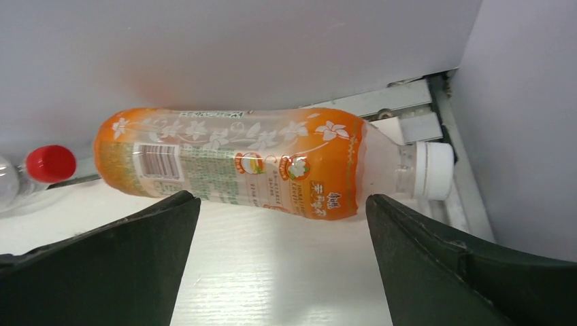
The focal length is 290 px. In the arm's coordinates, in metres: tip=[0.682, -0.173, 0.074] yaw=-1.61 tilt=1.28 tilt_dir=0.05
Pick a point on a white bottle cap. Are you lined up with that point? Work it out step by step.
White bottle cap: at (435, 156)
Going straight down, the gripper lands at: (284, 200)
Error right in the image ≈ 0.076 m
Error up in the image ≈ 0.017 m
Image right, in the arm's axes = (cos(yaw), sin(yaw)) = (cos(-1.61), sin(-1.61)) = (-0.039, -0.999)
Image up, in the arm's axes = (-sin(yaw), cos(yaw)) = (0.999, -0.039)
Move = error right × image right + error up × image up = 0.076 × (-0.039, -0.999) + 0.017 × (0.999, -0.039) = (0.014, -0.077) m
Goal = tip + move = (0.682, -0.173) + (0.014, -0.077) = (0.696, -0.250) m
Distance to move = √(0.014² + (-0.077)²) = 0.078 m
Lined up (within 0.02 m)? 0.078 ≥ 0.02, so no
